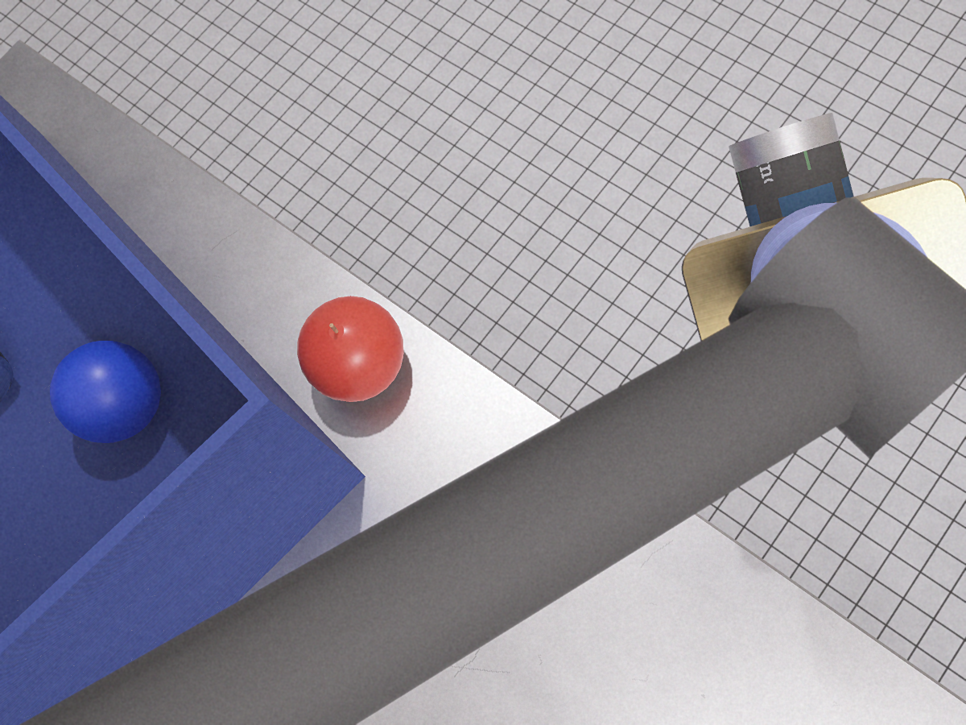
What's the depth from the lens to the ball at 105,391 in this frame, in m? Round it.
0.55
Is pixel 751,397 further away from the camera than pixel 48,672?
No.
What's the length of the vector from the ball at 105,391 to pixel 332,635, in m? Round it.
0.40
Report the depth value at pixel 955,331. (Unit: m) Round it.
0.23
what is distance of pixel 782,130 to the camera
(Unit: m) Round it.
0.46
